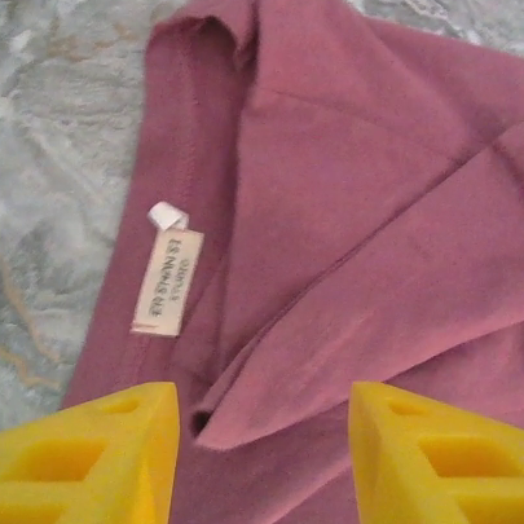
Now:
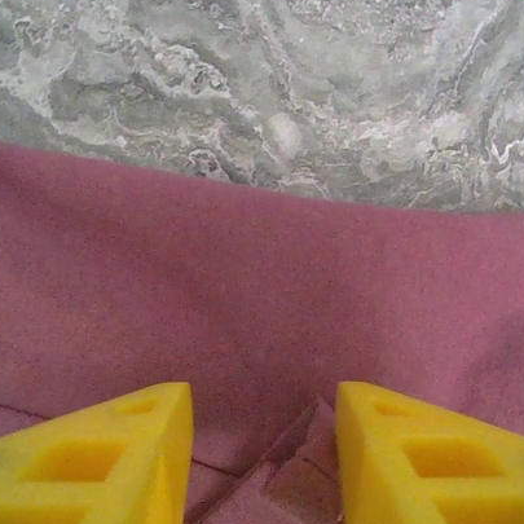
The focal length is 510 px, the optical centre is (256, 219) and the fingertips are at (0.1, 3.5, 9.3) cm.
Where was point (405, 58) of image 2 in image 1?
out of view
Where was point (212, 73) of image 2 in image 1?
[439, 7]
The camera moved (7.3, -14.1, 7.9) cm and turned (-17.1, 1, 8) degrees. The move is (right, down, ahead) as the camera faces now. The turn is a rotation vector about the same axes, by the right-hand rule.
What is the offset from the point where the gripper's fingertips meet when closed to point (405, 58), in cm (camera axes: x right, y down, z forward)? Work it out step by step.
In image 1: out of view, so can't triangulate
Depth by eye ≈ 12.1 cm
Right of the camera = (x - centre x) * depth / focal length = (405 - 256) * 12.1 / 510 = 3.5 cm
Down from the camera = (y - centre y) * depth / focal length = (58 - 219) * 12.1 / 510 = -3.8 cm
Offset = (right, down, depth) - fingertips = (3.5, -3.8, 12.1) - (0.1, 3.5, 9.3) = (3.4, -7.3, 2.8) cm
Would the fingertips close on that exact spot? no
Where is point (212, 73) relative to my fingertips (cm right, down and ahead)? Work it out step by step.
In image 1: (439, 7)
Lens distortion: small
With the camera's turn undone = (439, 7) rotated by (17.1, -1, -8) degrees = (416, -232)
Shift in y = -232 - 73 = -305 px
Pixels from centre = -232 - 219 = -451 px
Depth = (focal length * move down - pixels from centre * move ahead) / shift = (510 * (-14.1) - (-451) * 7.9) / (-305) = (-7191 - (-3562.9)) / (-305) = -3628.1 / (-305) = 11.9 cm
Right of the camera = (x - centre x) * depth / focal length = (212 - 256) * 11.9 / 510 = -1.0 cm
Down from the camera = (y - centre y) * depth / focal length = (73 - 219) * 11.9 / 510 = -3.4 cm
Offset = (right, down, depth) - fingertips = (-1.0, -3.4, 11.9) - (0.1, 3.5, 9.3) = (-1.1, -6.9, 2.6) cm
Would the fingertips close on that exact spot? no
